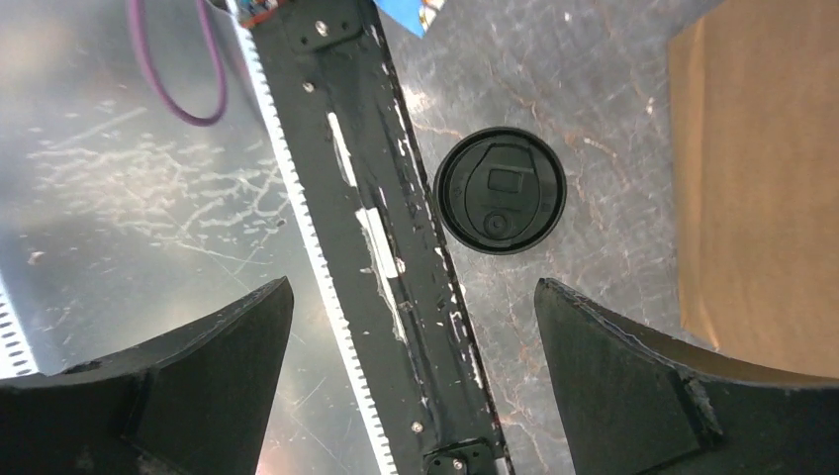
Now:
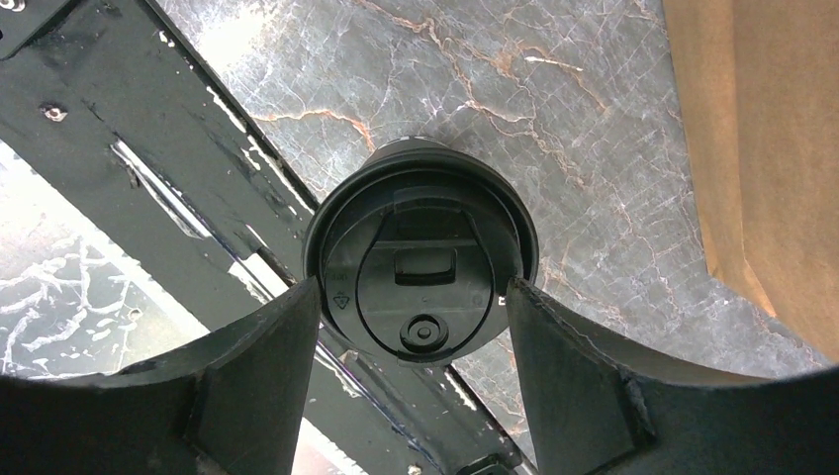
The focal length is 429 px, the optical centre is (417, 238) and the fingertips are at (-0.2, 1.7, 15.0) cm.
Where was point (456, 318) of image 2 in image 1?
[516, 217]
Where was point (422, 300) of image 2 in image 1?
[499, 200]
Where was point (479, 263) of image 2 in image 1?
[534, 186]
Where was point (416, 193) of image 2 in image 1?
[510, 140]
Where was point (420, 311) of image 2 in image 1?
[497, 207]
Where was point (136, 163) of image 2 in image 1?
[334, 128]
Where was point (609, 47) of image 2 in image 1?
[635, 148]
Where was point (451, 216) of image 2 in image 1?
[524, 155]
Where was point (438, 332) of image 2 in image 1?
[505, 224]
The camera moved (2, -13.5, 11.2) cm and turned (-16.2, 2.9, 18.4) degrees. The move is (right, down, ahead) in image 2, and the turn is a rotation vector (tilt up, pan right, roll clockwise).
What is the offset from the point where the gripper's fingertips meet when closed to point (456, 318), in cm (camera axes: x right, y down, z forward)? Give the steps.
In image 1: (516, 217)
Lens distortion: small
Without the rotation = (516, 217) rotated by (16.2, -2.9, -18.4) degrees = (467, 64)
Parallax in y = 64 − 318 = -254 px
Pixels from centre = 64 − 238 = -174 px
Depth = (focal length × move down − pixels from centre × move ahead) / parallax = (429 × (-13.5) − (-174) × 11.2) / (-254) = (-5791.5 − (-1948.8)) / (-254) = -3842.7 / (-254) = 15.1 cm
Right of the camera = (x − centre x) × depth / focal length = (456 − 417) × 15.1 / 429 = 1.4 cm
Down from the camera = (y − centre y) × depth / focal length = (318 − 238) × 15.1 / 429 = 2.8 cm
From the fingertips = (right, down, depth) − fingertips = (1.4, 2.8, 15.1) − (-0.2, 1.7, 15.0) = (1.6, 1.1, 0.1) cm
Between the fingers? yes
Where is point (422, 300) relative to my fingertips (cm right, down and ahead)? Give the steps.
In image 1: (499, 200)
Lens distortion: small
Without the rotation = (499, 200) rotated by (16.2, -2.9, -18.4) degrees = (445, 51)
Parallax in y = 51 − 300 = -249 px
Pixels from centre = 51 − 238 = -187 px
Depth = (focal length × move down − pixels from centre × move ahead) / parallax = (429 × (-13.5) − (-187) × 11.2) / (-249) = (-5791.5 − (-2094.4)) / (-249) = -3697.1 / (-249) = 14.8 cm
Right of the camera = (x − centre x) × depth / focal length = (422 − 417) × 14.8 / 429 = 0.2 cm
Down from the camera = (y − centre y) × depth / focal length = (300 − 238) × 14.8 / 429 = 2.1 cm
From the fingertips = (right, down, depth) − fingertips = (0.2, 2.1, 14.8) − (-0.2, 1.7, 15.0) = (0.4, 0.4, -0.2) cm
Between the fingers? yes
